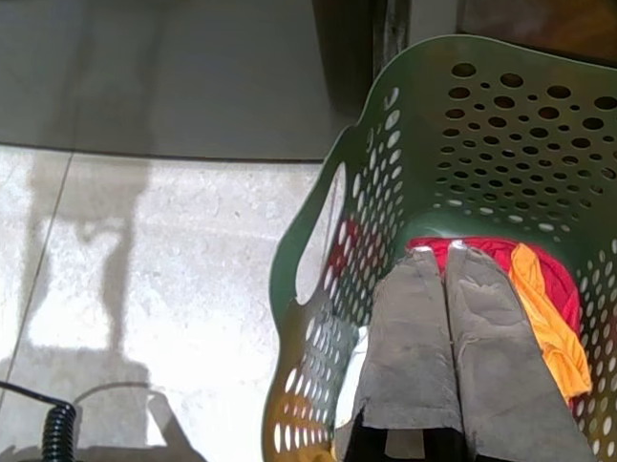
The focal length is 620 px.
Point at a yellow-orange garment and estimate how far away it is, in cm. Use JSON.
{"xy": [564, 355], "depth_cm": 57.0}
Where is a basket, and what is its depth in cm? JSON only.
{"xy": [514, 142], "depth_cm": 58.1}
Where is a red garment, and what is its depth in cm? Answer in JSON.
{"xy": [561, 285], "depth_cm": 64.0}
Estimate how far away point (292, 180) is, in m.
0.78
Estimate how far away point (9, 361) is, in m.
0.72
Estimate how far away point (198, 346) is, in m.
0.72
